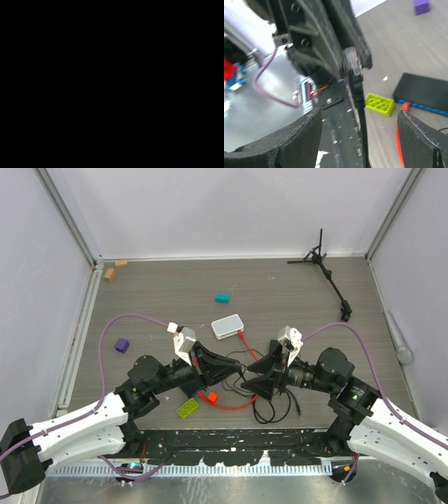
Find the distance between the switch seen at (432, 97) and the camera.
(A) 14.0 inches (B) 25.9 inches (C) 47.9 inches (D) 7.6 inches
A
Check if pixel (411, 17) is closer to camera than the plug seen at (353, 62).
(A) No (B) Yes
A
Tell me the distance from the viewpoint to pixel (301, 147).
(A) 4.0 inches (B) 21.6 inches (C) 12.3 inches (D) 7.0 inches
A
what depth is pixel (251, 85) at
(A) 6.1 inches (B) 10.3 inches (C) 17.5 inches (D) 29.6 inches
D
which of pixel (347, 96) and pixel (266, 91) does the camera see from farther away
(A) pixel (347, 96) (B) pixel (266, 91)
B
